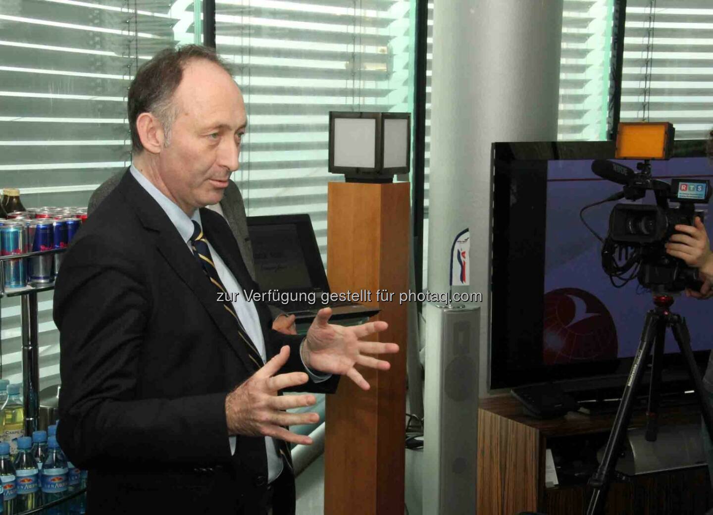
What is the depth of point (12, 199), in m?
2.15
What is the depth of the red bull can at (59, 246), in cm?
200.2
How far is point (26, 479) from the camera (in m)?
2.00
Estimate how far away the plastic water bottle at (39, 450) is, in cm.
205.7
